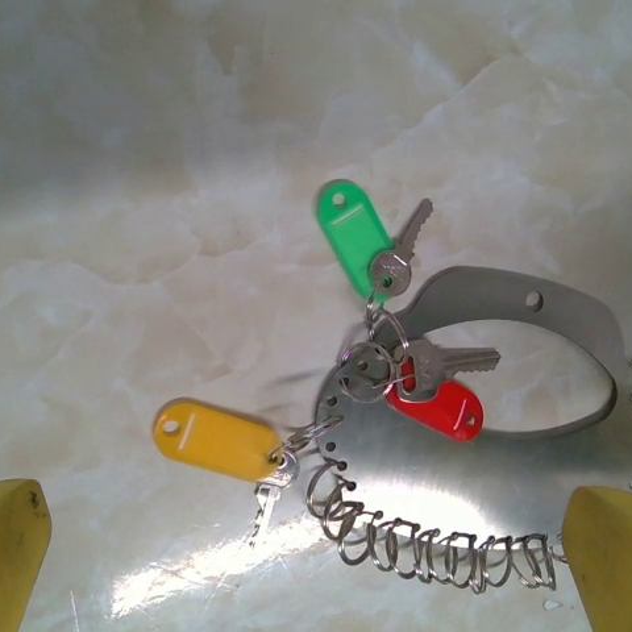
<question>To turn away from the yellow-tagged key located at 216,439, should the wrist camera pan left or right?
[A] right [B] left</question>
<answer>A</answer>
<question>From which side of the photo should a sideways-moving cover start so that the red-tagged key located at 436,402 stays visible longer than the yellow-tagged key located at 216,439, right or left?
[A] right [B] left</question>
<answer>B</answer>
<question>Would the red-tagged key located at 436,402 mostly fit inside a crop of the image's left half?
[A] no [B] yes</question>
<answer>A</answer>
